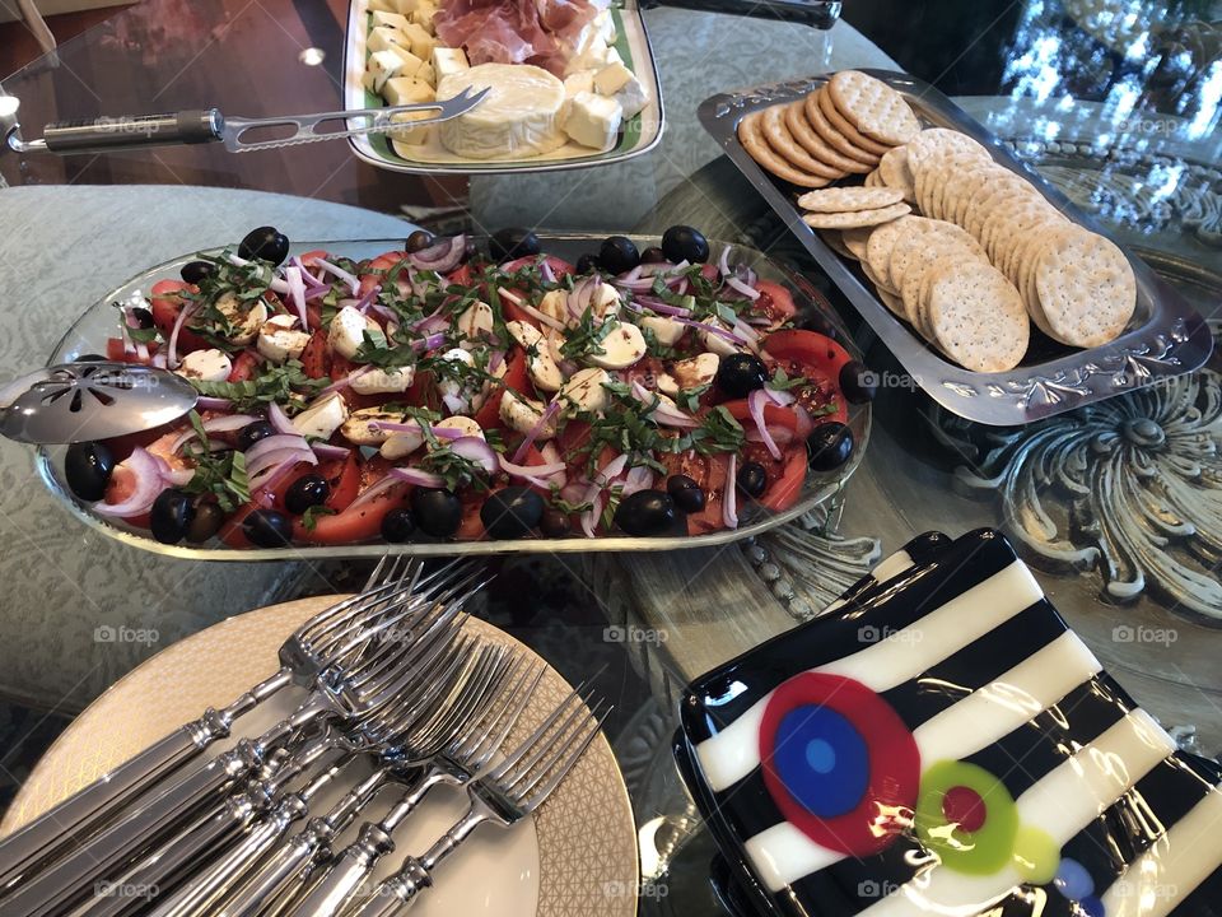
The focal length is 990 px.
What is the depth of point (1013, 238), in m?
0.547
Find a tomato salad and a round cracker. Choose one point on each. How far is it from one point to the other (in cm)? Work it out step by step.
Tomato salad: at (472, 392), depth ≈ 47.5 cm
Round cracker: at (1085, 287), depth ≈ 53.0 cm
Gap in the image plane ≈ 32.5 cm
Depth gap = 53.0 - 47.5 = 5.5 cm
Distance = √(gap in the image plane² + depth gap²) = √(32.5² + 5.5²) = 33.0 cm
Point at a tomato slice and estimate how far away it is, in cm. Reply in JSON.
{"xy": [354, 520], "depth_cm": 43.6}
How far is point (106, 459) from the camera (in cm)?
44.0
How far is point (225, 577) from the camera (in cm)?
46.9
